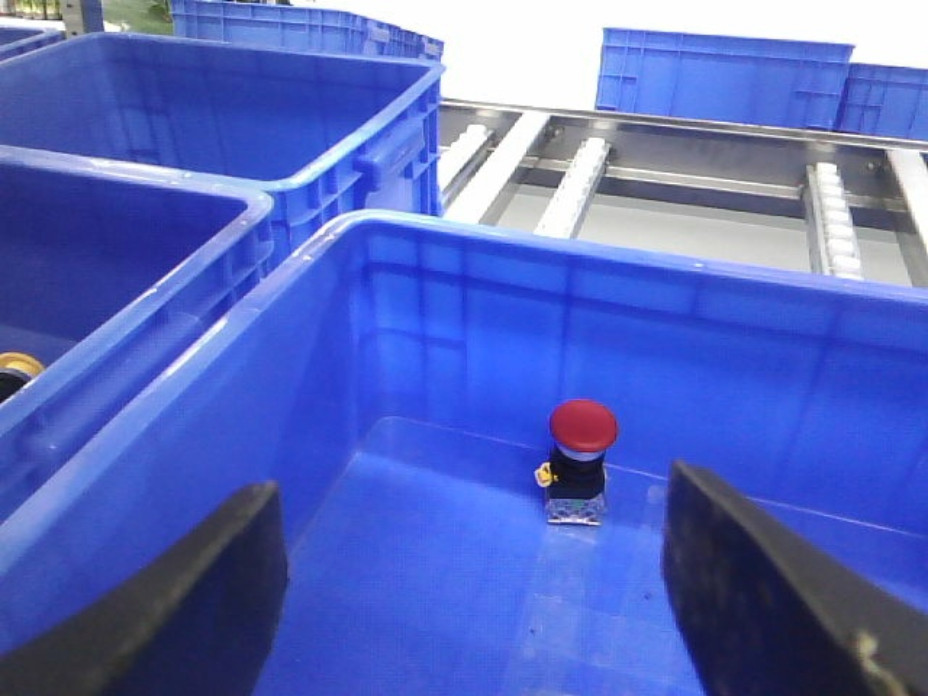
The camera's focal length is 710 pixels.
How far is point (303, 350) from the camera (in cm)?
38.6
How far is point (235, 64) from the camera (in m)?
0.74
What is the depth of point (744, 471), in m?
0.43
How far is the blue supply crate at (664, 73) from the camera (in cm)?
105.5
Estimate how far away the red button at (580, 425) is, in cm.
38.6
